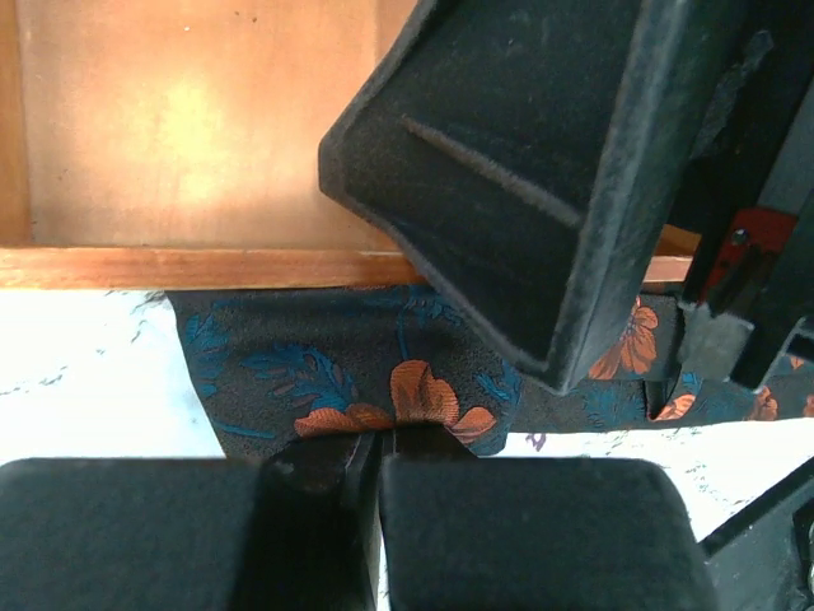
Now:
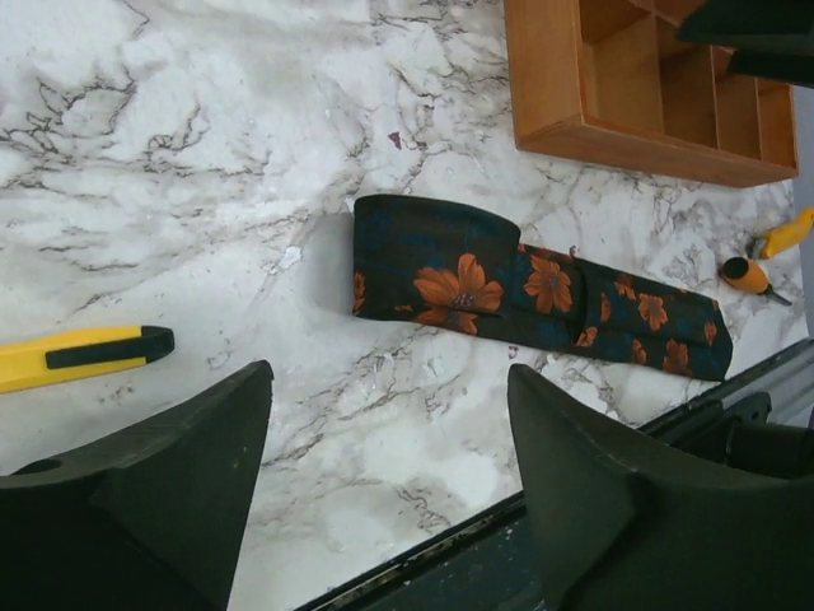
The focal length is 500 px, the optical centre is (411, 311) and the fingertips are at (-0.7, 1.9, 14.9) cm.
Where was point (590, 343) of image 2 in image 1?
[680, 414]
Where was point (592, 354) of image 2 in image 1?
[678, 424]
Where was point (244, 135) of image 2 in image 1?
out of view
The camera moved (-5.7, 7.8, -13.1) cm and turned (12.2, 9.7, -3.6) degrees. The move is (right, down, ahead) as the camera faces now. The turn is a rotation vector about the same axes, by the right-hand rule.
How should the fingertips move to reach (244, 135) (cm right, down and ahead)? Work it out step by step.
Match in image 1: out of view, so can't triangulate
Depth: about 21.1 cm
Right of the camera = (x - centre x) * depth / focal length = (244 - 411) * 21.1 / 500 = -7.0 cm
Down from the camera = (y - centre y) * depth / focal length = (135 - 311) * 21.1 / 500 = -7.4 cm
Offset = (right, down, depth) - fingertips = (-7.0, -7.4, 21.1) - (-0.7, 1.9, 14.9) = (-6.3, -9.3, 6.2) cm
Between the fingers? no
